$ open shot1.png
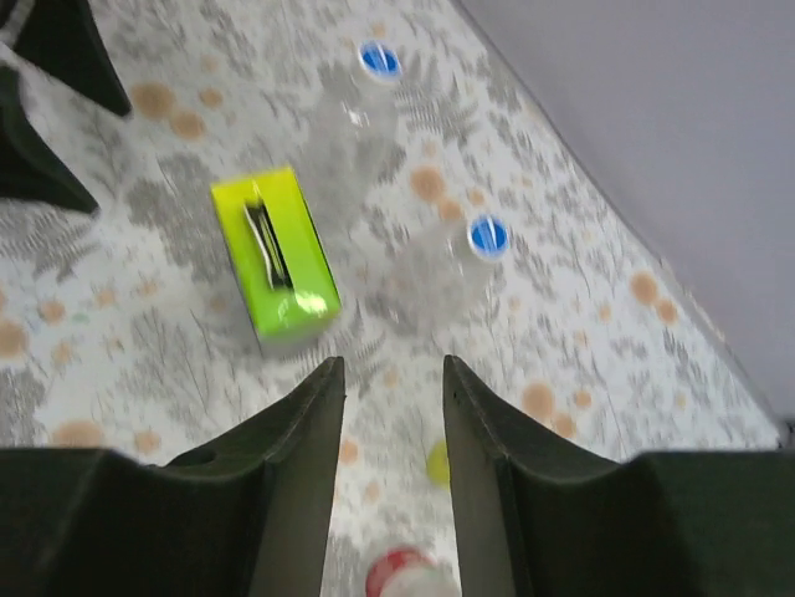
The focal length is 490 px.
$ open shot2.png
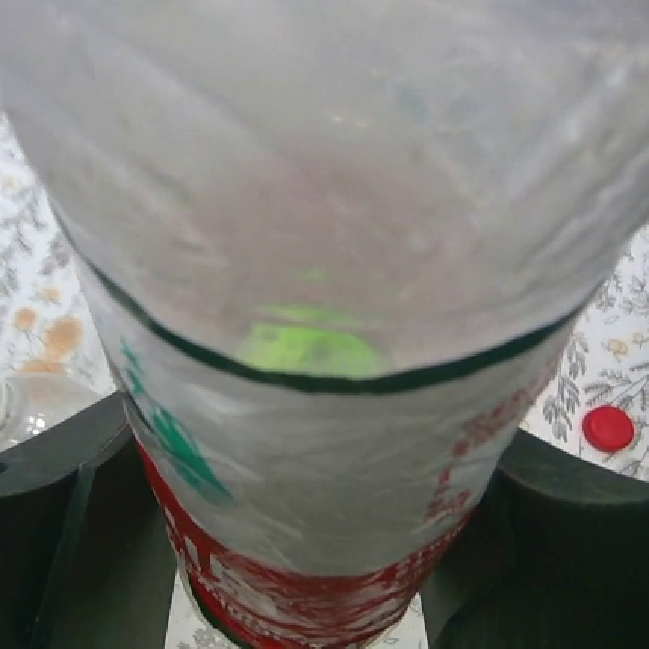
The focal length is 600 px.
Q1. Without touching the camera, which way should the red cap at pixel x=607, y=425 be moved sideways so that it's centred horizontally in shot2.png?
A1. Left

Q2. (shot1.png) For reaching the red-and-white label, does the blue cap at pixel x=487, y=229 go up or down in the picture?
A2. Down

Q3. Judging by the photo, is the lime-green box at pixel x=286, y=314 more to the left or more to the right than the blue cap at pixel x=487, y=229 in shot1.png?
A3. Left

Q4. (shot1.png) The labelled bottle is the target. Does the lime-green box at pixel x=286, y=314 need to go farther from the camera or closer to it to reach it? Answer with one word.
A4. Farther

